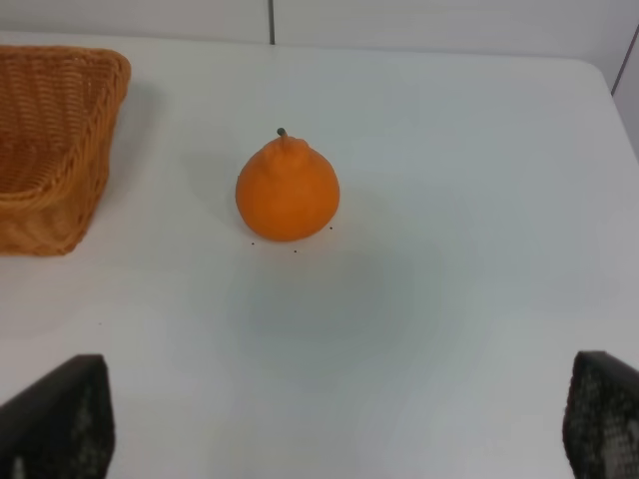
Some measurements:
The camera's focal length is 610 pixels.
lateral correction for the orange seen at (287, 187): left
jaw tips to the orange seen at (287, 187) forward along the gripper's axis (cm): 35
